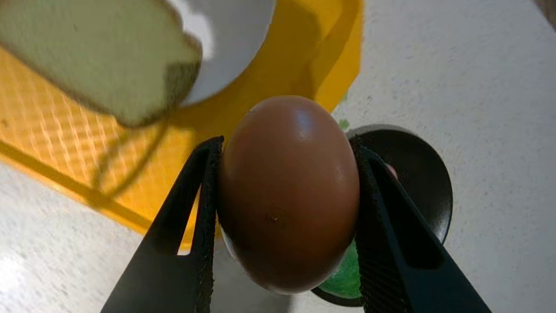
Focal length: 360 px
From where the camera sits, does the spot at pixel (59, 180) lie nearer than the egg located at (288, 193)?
nope
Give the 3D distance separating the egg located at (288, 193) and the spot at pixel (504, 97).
443 millimeters
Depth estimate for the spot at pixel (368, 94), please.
378 millimeters
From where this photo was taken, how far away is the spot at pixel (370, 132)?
367 millimeters
